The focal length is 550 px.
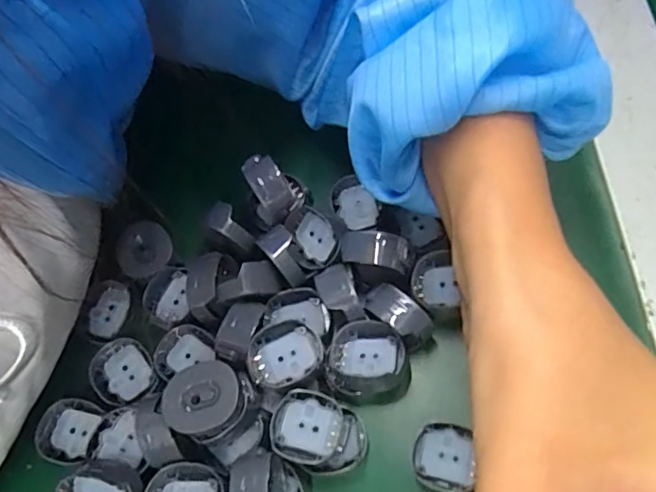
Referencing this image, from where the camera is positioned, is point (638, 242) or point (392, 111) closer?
point (392, 111)

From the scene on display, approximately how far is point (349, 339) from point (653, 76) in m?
0.20

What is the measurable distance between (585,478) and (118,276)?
20.6 centimetres

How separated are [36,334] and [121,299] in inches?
2.19

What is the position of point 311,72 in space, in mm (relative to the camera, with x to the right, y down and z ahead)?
(-7, -77, 245)

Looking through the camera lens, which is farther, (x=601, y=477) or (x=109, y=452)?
(x=109, y=452)

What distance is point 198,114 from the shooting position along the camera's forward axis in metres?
0.33

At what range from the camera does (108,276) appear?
0.25 metres

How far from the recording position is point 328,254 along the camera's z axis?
0.24 metres

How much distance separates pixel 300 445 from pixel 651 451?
0.403ft

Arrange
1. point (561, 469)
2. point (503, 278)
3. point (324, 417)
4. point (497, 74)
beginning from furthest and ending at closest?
point (324, 417)
point (497, 74)
point (503, 278)
point (561, 469)

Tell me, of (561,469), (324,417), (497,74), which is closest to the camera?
(561,469)

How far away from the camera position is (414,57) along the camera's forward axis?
17.2 centimetres

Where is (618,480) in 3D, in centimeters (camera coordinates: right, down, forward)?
(6.4, 5.2, 11.3)

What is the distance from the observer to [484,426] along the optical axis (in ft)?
0.40

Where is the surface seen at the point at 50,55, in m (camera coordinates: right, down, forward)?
(-0.071, -0.049, 0.150)

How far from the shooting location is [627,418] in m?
0.11

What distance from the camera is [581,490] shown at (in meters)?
0.11

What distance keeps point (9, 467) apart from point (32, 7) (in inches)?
7.42

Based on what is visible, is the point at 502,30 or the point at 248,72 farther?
the point at 248,72

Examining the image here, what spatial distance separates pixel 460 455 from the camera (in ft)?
0.66

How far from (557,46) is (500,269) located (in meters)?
0.08

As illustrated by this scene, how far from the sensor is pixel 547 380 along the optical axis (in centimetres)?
11.5
